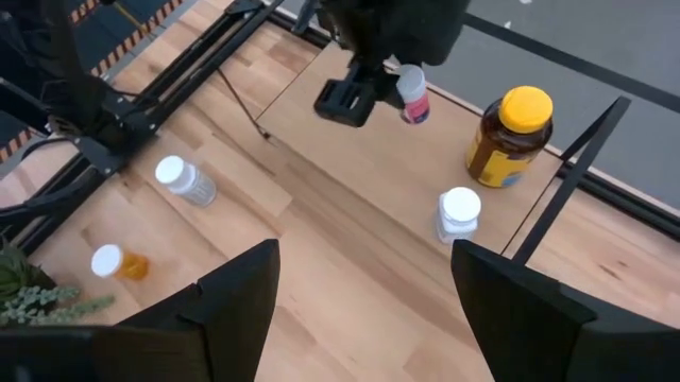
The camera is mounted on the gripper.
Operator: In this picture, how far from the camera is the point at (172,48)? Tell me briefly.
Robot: Approximately 28.4 inches.
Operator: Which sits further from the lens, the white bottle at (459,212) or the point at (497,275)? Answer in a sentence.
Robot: The white bottle at (459,212) lies farther out.
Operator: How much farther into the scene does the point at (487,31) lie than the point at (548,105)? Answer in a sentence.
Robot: The point at (487,31) sits 50.6 inches further back.
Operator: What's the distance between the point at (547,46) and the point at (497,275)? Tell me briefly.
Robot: Best guess: 72.6 inches.
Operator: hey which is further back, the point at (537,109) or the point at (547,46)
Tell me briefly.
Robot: The point at (547,46).
